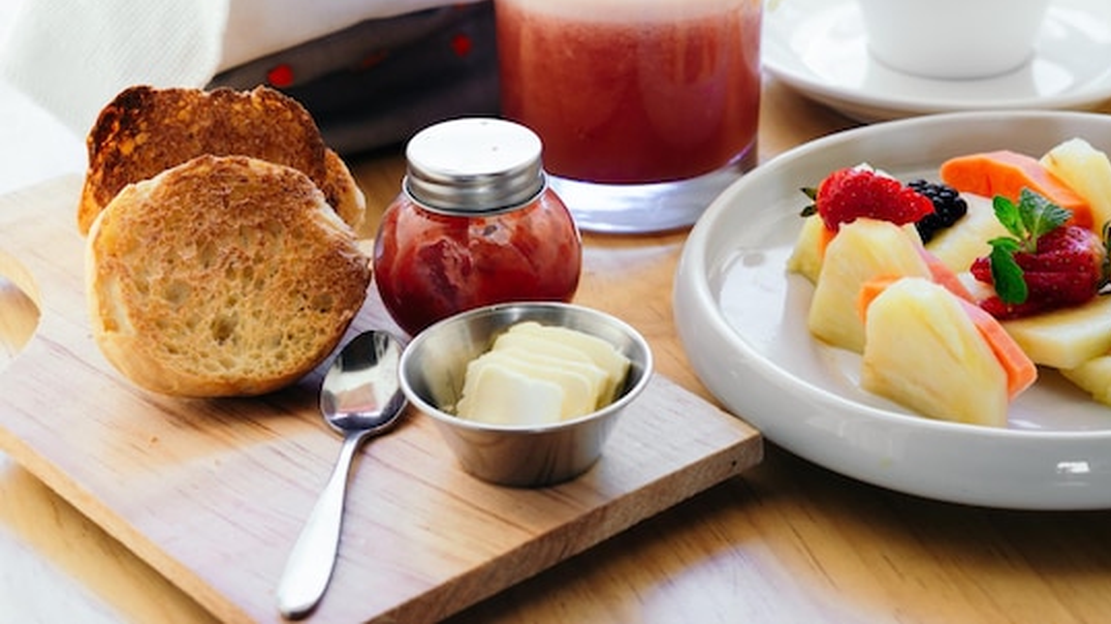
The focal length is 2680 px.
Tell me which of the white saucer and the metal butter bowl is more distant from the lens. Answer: Looking at the white saucer and the metal butter bowl, the one further back is the white saucer.
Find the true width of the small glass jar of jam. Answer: The true width of the small glass jar of jam is 6.2 cm.
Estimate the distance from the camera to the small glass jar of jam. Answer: The small glass jar of jam is at a depth of 76.5 cm.
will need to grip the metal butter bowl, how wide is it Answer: In reality, the metal butter bowl is 6.1 cm wide.
